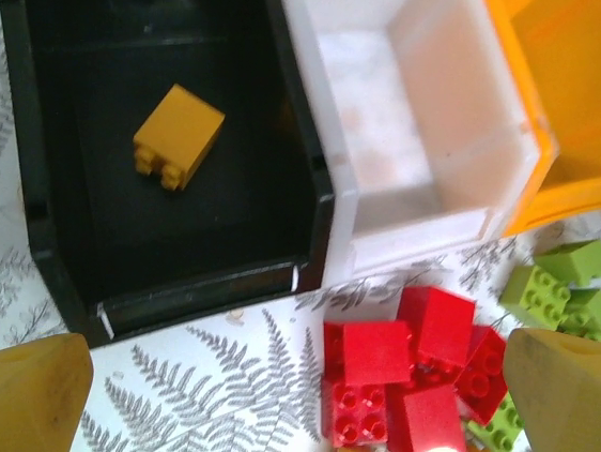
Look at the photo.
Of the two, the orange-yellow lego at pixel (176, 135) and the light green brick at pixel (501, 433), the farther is the light green brick.
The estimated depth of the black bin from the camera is 22.7 cm.
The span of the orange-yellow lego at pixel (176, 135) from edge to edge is 3.4 cm.
